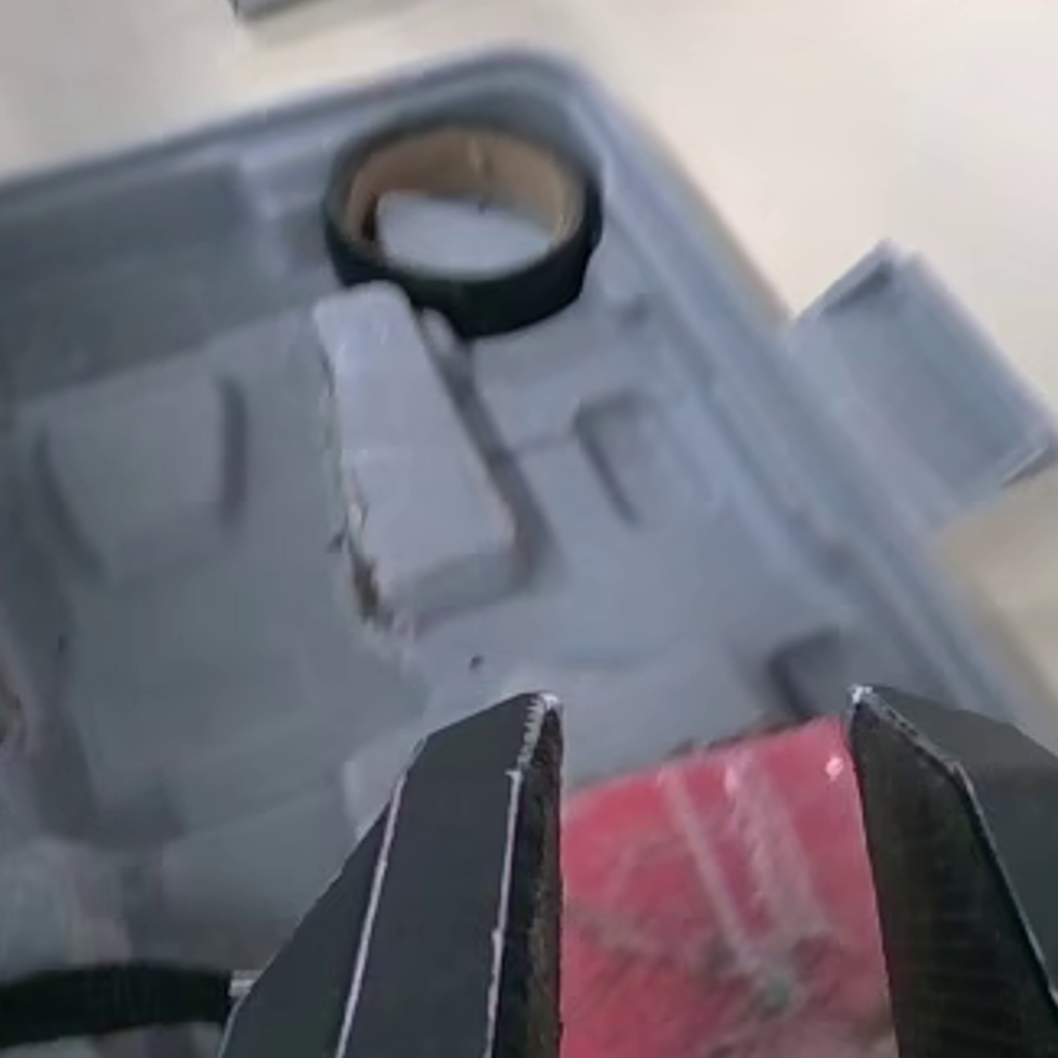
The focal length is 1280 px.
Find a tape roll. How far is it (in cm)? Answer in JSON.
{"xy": [496, 167], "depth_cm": 19.8}
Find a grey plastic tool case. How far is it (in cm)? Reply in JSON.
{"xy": [92, 626], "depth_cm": 15.9}
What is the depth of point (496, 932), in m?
0.066
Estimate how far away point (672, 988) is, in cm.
12.2
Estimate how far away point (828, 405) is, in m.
0.165
